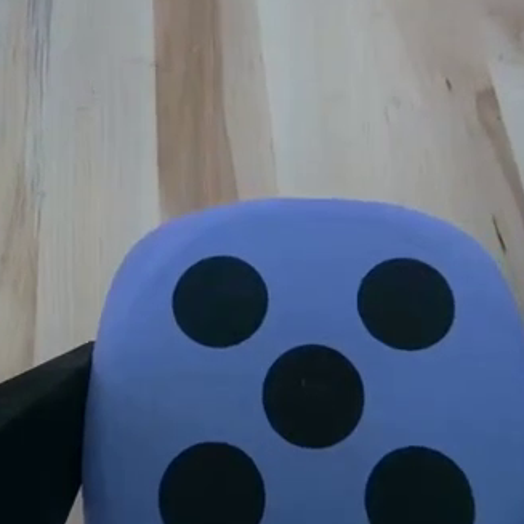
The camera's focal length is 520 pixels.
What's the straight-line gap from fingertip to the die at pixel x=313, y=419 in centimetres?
It's 3.0 cm.

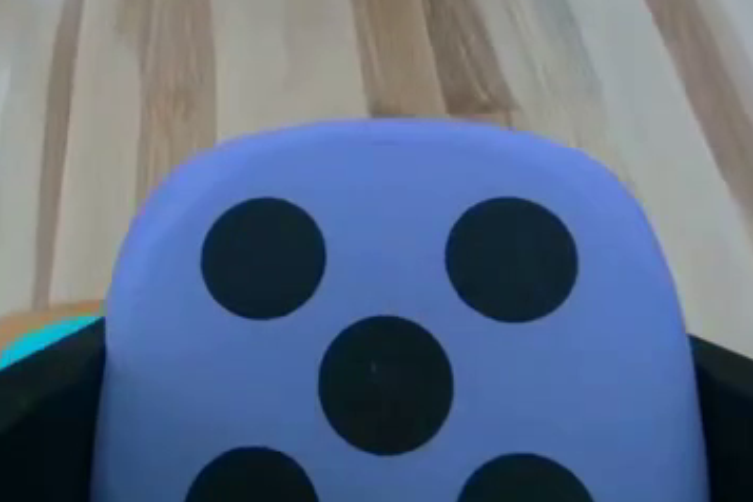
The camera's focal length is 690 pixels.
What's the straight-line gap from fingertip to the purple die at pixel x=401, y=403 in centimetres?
It's 2.8 cm.

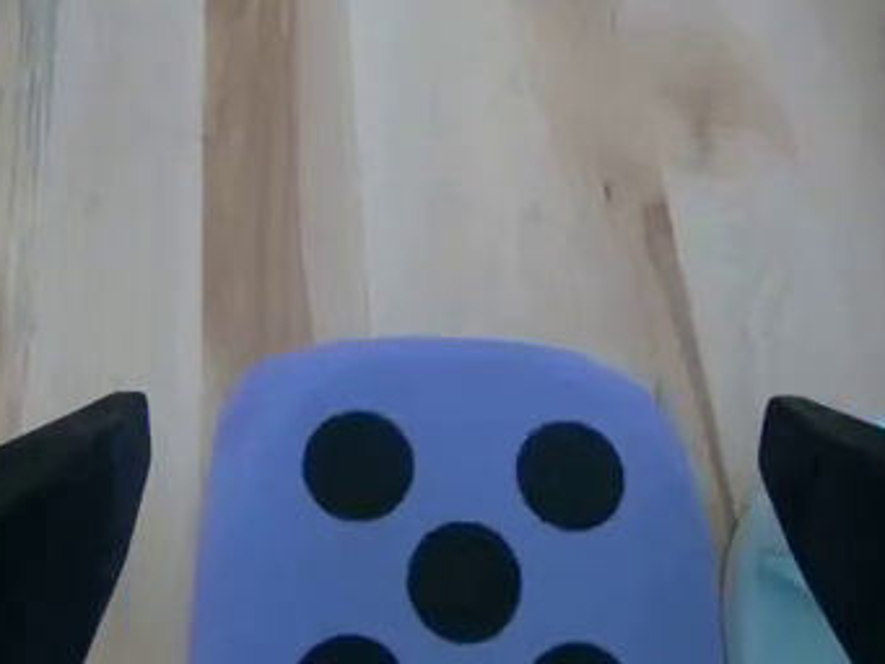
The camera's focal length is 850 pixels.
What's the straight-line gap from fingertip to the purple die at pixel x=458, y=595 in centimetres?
It's 3.0 cm.

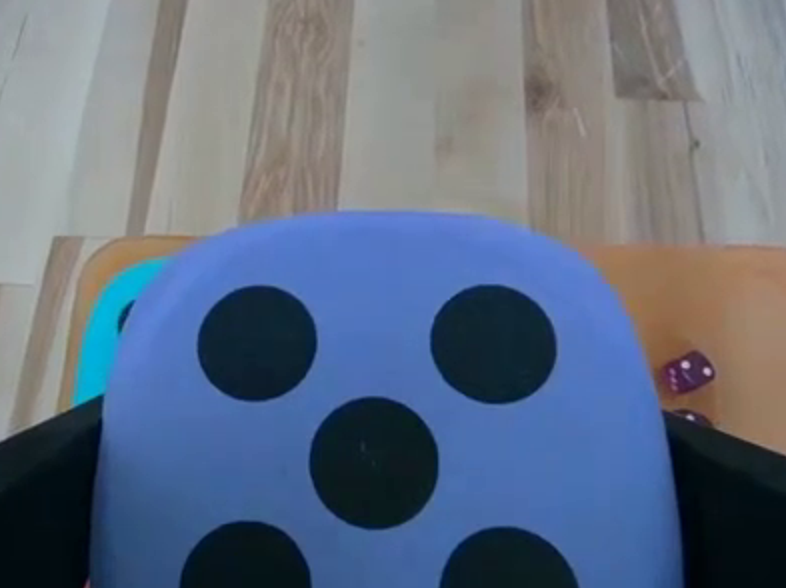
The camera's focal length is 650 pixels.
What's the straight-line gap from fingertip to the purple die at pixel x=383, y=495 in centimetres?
It's 2.9 cm.

